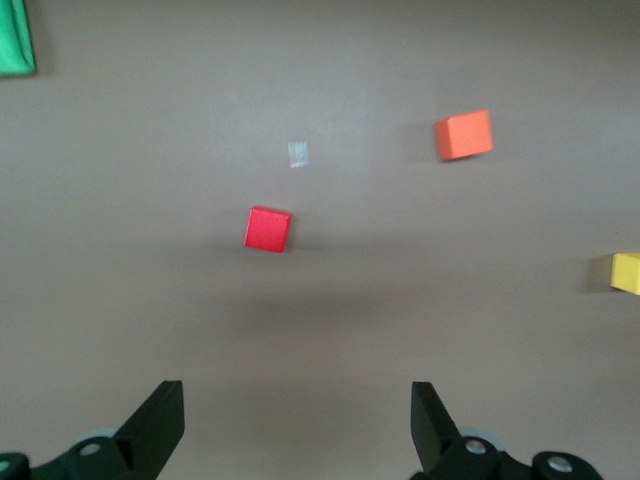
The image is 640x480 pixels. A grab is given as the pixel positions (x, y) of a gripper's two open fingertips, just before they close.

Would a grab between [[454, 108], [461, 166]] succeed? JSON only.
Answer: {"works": true}

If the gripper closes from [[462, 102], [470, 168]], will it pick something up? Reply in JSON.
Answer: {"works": true}

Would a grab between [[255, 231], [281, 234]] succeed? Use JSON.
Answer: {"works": false, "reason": "too_narrow"}

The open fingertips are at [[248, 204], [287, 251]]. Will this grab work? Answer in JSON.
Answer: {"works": true}

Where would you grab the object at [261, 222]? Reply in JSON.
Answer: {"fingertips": [[242, 222], [295, 233]]}

